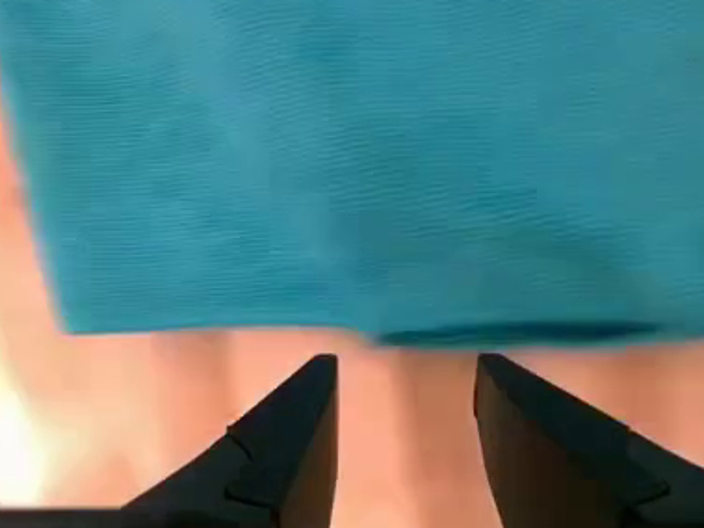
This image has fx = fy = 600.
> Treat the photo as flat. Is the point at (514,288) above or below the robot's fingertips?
Above.
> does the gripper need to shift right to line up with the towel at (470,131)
yes
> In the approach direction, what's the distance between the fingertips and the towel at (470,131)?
Roughly 1.4 inches.
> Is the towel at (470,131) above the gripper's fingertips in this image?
Yes.
